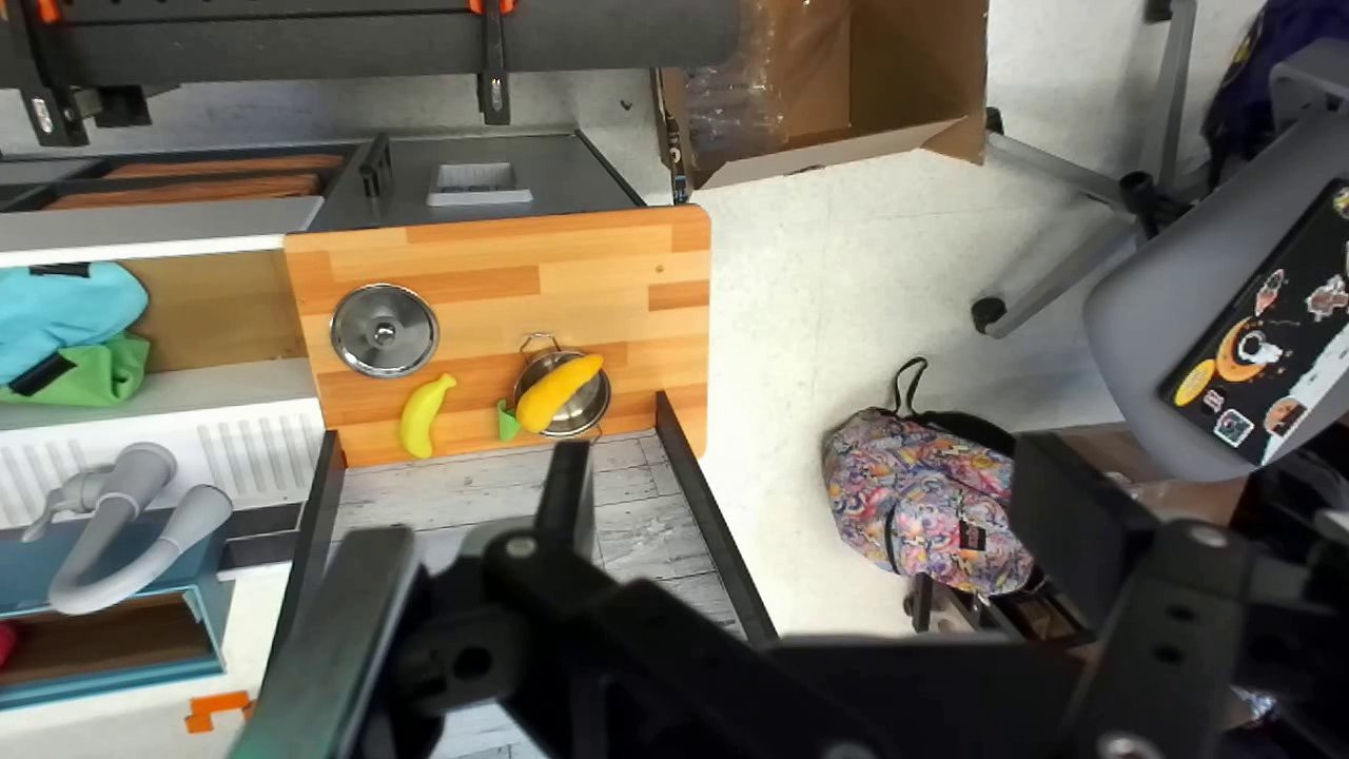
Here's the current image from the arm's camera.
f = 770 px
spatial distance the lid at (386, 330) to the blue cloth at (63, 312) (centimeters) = 29.1
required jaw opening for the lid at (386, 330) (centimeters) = 9.4
